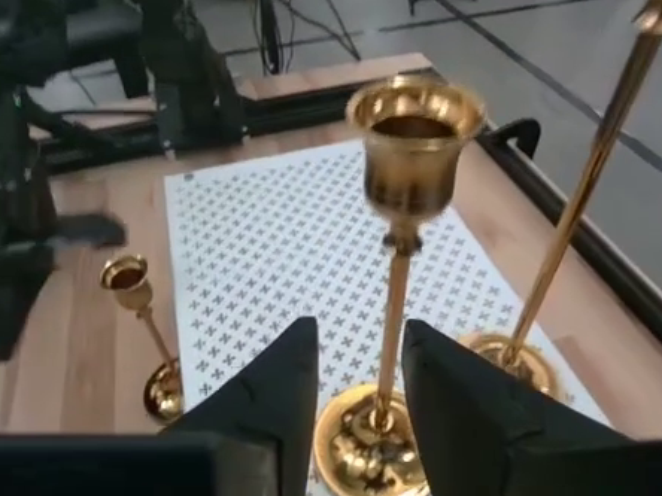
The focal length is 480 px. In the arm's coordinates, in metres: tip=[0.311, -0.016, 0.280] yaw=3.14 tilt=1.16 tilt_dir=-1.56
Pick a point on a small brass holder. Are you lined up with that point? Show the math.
Small brass holder: at (504, 350)
Where the gripper would land if lowered straight down: below the image
Gap right in the image ≈ 0.086 m
Gap up in the image ≈ 0.083 m
Image right, in the arm's axes = (cos(yaw), sin(yaw)) = (cos(3.14), sin(3.14)) = (-1.000, 0.002)
Image up, in the arm's axes = (-sin(yaw), cos(yaw)) = (-0.002, -1.000)
Move = gap right × image right + gap up × image up = 0.086 × (-1.000, 0.002) + 0.083 × (-0.002, -1.000) = (-0.086, -0.083) m
Target = tip + move = (0.311, -0.016) + (-0.086, -0.083) = (0.225, -0.099) m
Length of the move = √((-0.086)² + (-0.083)²) = 0.120 m
Lined up (within 0.02 m)? 0.120 ≥ 0.02, so no
